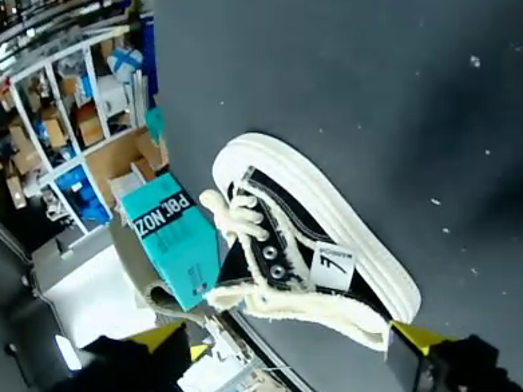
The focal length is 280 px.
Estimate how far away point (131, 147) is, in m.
1.984
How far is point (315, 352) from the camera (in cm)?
53.6
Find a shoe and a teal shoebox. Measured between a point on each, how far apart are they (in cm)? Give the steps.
Shoe: pixel (282, 218), depth ≈ 23.8 cm
Teal shoebox: pixel (178, 238), depth ≈ 55.9 cm
Offset across the image ≈ 22.5 cm
Depth offset = 55.9 - 23.8 = 32.1 cm
Straight-line distance = sqrt(offset across the image^2 + depth offset^2) = sqrt(22.5^2 + 32.1^2) = 39.2 cm
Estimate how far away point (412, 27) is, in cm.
12.1
